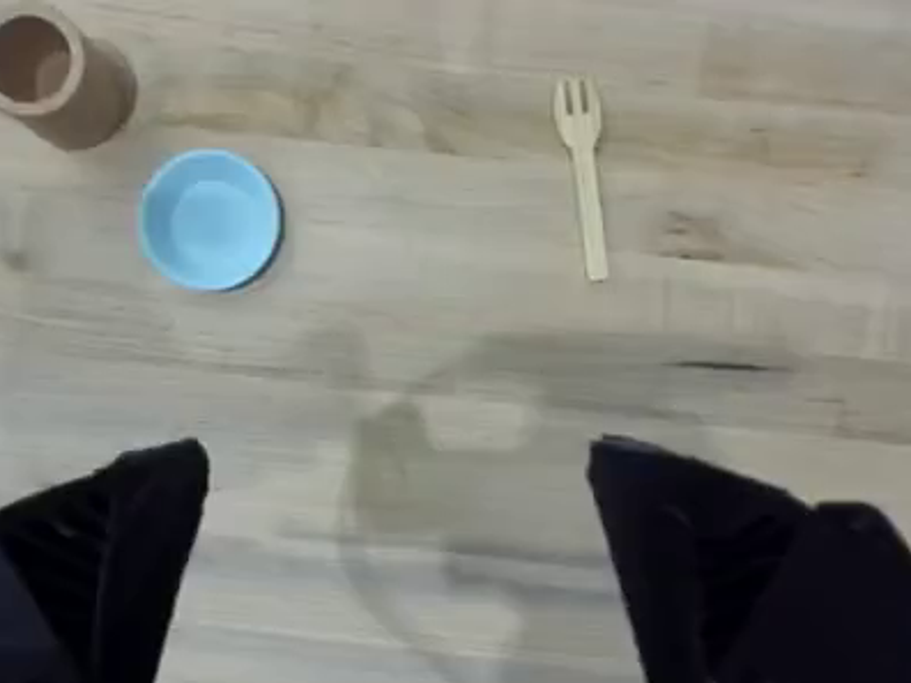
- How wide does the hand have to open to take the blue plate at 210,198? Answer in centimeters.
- 7.9 cm
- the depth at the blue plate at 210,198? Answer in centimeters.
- 47.6 cm
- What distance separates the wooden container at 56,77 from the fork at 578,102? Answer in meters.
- 0.290 m
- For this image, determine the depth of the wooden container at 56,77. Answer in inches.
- 18.2 in
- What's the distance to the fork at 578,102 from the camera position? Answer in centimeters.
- 47.5 cm
